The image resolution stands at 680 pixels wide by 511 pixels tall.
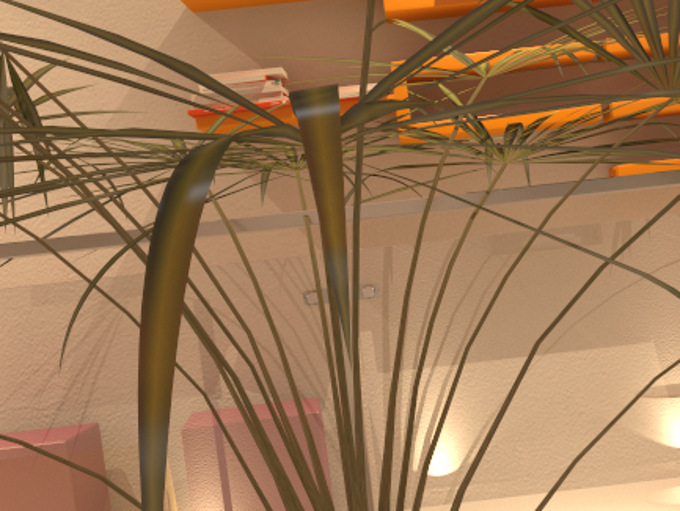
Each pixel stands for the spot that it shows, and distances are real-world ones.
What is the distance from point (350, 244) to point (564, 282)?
1.52 m

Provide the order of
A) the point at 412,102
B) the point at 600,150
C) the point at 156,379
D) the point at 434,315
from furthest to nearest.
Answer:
the point at 434,315 → the point at 600,150 → the point at 412,102 → the point at 156,379

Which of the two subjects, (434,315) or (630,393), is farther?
(630,393)

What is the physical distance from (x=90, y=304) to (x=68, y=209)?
4.91 feet

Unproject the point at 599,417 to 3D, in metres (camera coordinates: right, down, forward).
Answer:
(0.53, 0.33, 2.79)

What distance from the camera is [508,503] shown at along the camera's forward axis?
9.18 feet

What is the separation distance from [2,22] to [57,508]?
191cm

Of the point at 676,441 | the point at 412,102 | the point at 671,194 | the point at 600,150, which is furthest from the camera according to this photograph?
the point at 671,194

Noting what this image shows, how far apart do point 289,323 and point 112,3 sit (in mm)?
1788

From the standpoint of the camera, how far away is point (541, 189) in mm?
2810

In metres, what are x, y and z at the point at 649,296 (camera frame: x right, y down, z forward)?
(0.62, 0.08, 2.78)

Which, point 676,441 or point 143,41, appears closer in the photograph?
point 676,441

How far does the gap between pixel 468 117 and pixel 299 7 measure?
1.35 metres

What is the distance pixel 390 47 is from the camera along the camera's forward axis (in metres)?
4.23

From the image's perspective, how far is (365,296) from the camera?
280cm

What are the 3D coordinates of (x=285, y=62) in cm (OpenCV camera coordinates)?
(-16, -57, 425)

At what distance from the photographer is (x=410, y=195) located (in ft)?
13.9

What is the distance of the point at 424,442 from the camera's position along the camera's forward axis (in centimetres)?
281

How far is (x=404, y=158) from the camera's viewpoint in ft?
13.9

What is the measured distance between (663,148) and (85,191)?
277 centimetres

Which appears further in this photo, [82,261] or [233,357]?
[82,261]

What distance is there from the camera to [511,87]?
421 centimetres

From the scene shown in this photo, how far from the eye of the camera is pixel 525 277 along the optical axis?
2.79m
